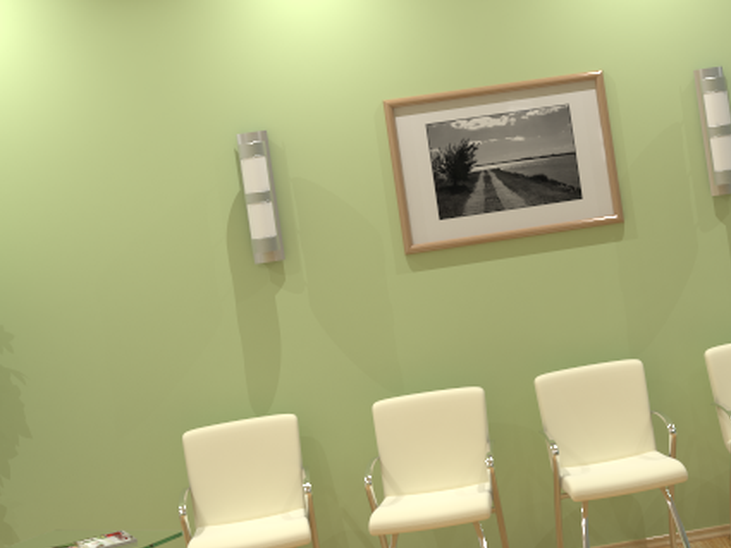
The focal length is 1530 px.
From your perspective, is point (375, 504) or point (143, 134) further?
point (143, 134)

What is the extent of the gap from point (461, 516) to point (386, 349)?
1.03 m

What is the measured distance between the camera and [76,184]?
692 cm

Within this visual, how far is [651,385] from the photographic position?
22.6 feet

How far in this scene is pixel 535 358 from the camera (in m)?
6.89

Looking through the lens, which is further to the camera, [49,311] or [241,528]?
[49,311]

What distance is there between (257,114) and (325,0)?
0.59 metres

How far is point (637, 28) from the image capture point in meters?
6.77

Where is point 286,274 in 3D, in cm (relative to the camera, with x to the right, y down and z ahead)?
(-35, 0, 691)

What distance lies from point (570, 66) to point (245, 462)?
88.6 inches

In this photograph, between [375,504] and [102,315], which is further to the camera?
[102,315]

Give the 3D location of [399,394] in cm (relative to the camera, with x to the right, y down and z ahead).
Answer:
(16, 53, 693)

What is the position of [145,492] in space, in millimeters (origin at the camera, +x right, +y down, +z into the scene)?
(-950, 949, 7001)

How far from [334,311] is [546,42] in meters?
1.54

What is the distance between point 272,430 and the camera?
6.80 metres

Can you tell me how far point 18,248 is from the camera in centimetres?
695

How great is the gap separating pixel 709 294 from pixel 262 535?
224cm

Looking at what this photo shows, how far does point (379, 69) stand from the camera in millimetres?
6830

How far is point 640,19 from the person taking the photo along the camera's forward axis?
6.77 metres

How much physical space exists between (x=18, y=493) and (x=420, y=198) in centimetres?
217

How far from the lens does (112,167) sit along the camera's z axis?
691 cm
